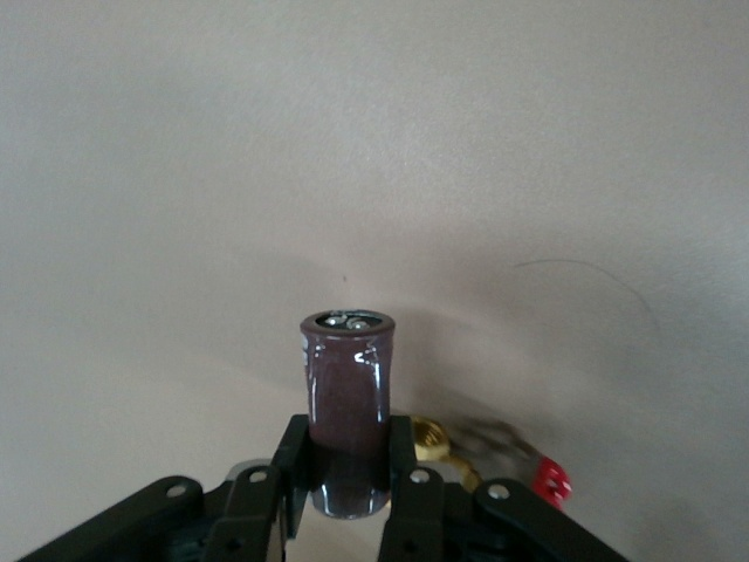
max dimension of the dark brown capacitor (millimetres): 66
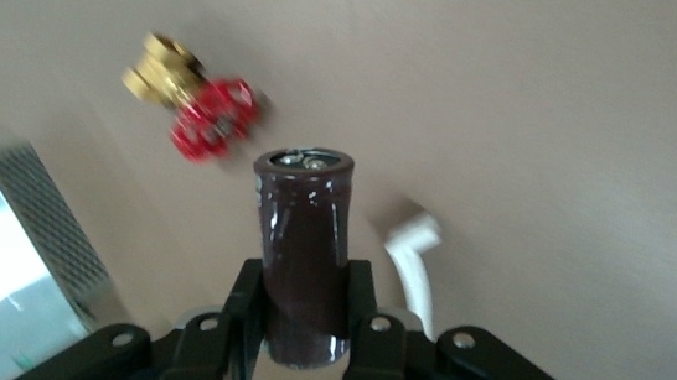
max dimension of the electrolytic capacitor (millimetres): 66
